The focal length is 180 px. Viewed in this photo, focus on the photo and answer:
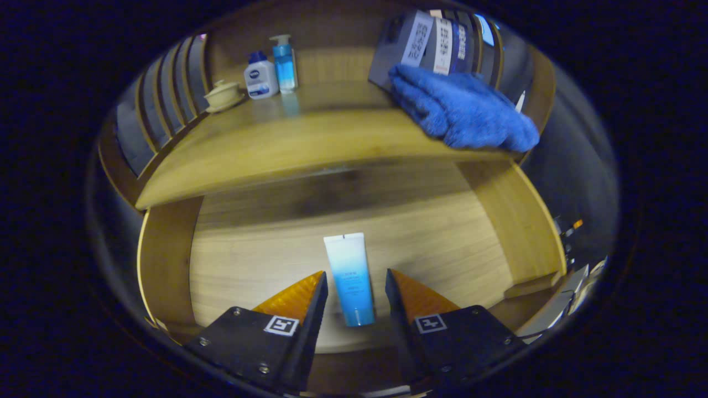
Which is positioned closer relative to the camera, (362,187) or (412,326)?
(412,326)

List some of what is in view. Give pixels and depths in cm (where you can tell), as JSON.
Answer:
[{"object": "wooden drawer", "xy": [498, 221], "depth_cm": 21.8}, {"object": "blue pump bottle", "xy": [285, 63]}, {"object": "white bottle", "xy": [260, 77]}, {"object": "folded blue towel", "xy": [462, 110], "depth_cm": 11.8}, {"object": "saucer", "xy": [220, 108]}, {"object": "white-to-blue tube", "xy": [350, 278], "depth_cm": 15.7}]

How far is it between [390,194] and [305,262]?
154 mm

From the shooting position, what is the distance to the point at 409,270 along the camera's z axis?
0.633 ft

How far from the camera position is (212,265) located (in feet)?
0.57

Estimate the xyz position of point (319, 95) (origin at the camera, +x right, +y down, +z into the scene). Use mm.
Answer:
(-65, -214, 246)

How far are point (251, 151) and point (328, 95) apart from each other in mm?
189

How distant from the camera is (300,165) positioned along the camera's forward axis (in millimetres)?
130

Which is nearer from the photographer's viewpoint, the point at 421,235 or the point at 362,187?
the point at 421,235

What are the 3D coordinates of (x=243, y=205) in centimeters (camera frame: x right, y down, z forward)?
(-17.1, -0.1, 23.3)

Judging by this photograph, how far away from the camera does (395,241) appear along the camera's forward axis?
0.701 feet

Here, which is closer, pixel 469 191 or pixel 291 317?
pixel 291 317

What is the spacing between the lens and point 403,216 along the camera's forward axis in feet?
0.77

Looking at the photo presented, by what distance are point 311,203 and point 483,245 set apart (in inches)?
10.05

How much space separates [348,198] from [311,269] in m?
0.12

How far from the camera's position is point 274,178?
0.13 meters

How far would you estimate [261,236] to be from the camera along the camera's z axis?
0.21 m

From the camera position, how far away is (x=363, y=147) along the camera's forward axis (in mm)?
145
